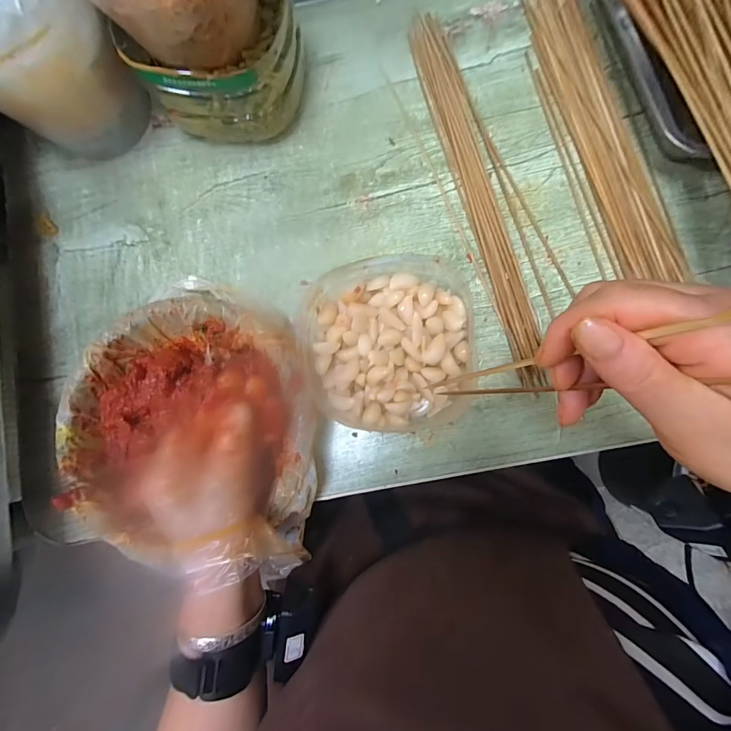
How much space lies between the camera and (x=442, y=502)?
1.175ft

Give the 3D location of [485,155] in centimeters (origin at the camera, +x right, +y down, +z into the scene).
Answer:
(12.5, -21.9, 37.9)

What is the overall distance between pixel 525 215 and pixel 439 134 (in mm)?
125

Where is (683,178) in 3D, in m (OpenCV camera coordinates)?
(0.319, -0.188, 0.365)

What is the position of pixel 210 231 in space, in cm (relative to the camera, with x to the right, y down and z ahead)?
(-16.5, -14.3, 38.9)

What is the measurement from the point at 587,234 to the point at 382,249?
206mm

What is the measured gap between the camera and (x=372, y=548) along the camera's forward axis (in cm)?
34.2

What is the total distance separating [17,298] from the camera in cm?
39.5

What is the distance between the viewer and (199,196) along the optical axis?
39.3cm

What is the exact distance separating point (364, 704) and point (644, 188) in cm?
48.5

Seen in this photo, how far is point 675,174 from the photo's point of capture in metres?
0.36

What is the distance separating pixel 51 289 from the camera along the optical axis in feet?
1.27

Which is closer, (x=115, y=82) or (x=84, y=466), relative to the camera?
(x=84, y=466)

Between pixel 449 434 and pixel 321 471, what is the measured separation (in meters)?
0.13

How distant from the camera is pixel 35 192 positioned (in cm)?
40.2

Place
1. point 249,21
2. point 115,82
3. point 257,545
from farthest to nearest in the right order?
1. point 115,82
2. point 249,21
3. point 257,545

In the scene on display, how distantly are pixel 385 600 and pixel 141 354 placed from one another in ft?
0.96

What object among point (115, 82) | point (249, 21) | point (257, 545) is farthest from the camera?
point (115, 82)

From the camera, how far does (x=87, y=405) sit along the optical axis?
31.9cm

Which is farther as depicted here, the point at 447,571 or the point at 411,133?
the point at 411,133

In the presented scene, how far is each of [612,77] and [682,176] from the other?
12.7 centimetres

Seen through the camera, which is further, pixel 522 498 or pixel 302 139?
pixel 302 139

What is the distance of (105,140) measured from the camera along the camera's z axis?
0.38 m
